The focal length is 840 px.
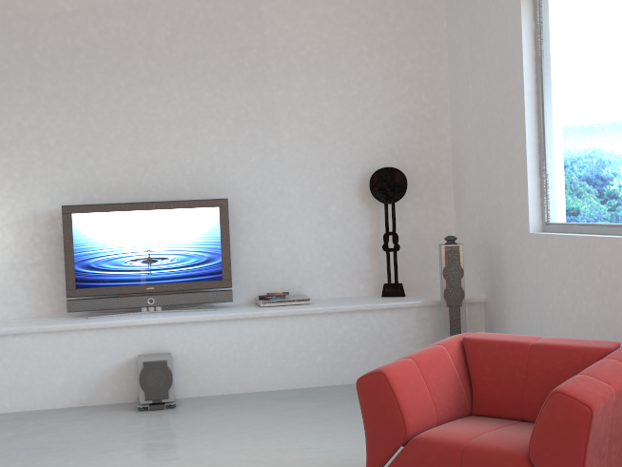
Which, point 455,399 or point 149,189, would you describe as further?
point 149,189

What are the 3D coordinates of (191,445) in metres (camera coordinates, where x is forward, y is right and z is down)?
(5.29, -0.75, 1.33)

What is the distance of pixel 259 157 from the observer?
24.1 feet

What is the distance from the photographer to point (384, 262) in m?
7.58

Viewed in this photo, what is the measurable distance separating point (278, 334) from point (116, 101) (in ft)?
7.84

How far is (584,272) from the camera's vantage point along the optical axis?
5.50 meters

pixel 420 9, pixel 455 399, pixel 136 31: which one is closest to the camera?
pixel 455 399

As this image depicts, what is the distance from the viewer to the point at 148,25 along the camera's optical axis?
7.13m

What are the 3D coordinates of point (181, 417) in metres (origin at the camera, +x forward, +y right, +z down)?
(6.04, -0.93, 1.32)

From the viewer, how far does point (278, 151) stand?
290 inches

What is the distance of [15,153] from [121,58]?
1.19 meters

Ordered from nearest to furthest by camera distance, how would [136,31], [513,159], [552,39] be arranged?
1. [552,39]
2. [513,159]
3. [136,31]

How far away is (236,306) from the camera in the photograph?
713 cm

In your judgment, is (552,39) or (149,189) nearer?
(552,39)

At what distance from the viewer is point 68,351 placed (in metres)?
6.47

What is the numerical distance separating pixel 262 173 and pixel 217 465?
123 inches

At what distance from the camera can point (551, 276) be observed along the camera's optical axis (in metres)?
5.95

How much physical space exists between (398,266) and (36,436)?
3449 mm

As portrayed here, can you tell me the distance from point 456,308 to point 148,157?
2860 millimetres

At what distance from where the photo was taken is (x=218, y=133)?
7.26m

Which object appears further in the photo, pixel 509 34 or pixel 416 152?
pixel 416 152

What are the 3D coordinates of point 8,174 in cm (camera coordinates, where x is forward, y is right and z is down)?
(693, -251, -49)

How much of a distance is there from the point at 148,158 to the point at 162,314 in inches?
53.2
